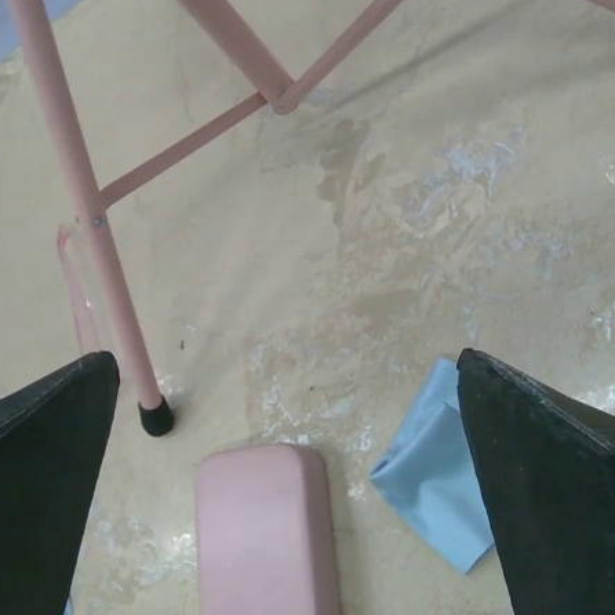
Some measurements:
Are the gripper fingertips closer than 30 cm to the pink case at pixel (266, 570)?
Yes
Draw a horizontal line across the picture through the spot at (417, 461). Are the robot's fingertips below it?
No.
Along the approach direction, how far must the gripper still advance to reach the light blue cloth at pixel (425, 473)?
52 mm ahead.
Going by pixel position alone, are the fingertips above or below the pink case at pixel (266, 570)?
The fingertips appear above the pink case at pixel (266, 570) in the image.
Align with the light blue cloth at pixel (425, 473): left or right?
right
